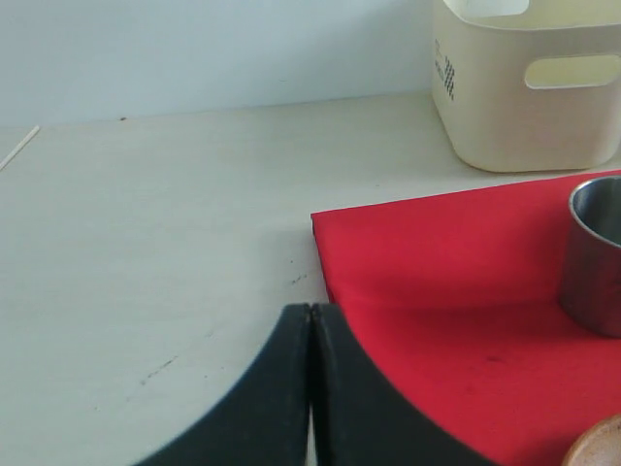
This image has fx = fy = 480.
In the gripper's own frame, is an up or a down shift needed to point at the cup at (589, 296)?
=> down
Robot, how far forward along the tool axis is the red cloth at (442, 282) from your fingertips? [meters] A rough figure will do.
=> 0.21 meters
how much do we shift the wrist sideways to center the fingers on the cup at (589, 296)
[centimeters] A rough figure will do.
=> 17 centimeters to the right
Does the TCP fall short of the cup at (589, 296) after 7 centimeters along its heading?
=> yes
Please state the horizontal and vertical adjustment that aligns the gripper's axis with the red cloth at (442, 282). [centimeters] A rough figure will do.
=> 10 centimeters to the right; 10 centimeters down
